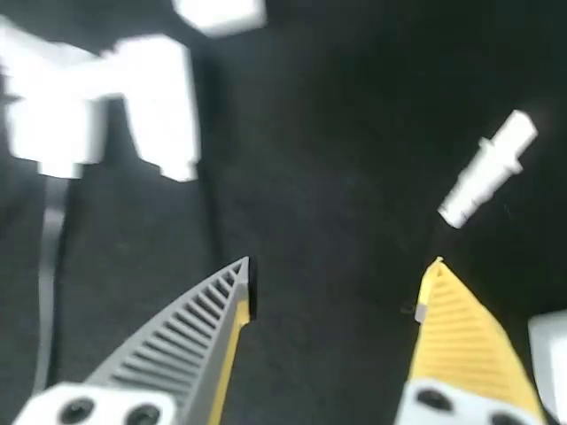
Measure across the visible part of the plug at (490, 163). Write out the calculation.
True size ≈ 5.5 cm
Edges: (438, 212), (533, 125)
Apparent size = sqrt((533 - 438)^2 + (212 - 125)^2) = 129 px
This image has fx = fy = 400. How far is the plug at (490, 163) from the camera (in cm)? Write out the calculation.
Distance = focal length * true size / apparent size = 400 * 5.5 / 129 = 17.1 cm
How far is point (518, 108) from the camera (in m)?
0.17
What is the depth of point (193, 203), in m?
0.19
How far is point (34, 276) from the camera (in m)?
0.20
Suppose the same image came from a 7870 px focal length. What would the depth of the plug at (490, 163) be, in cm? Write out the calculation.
Distance = focal length * true size / apparent size = 7870 * 5.5 / 129 = 335.5 cm
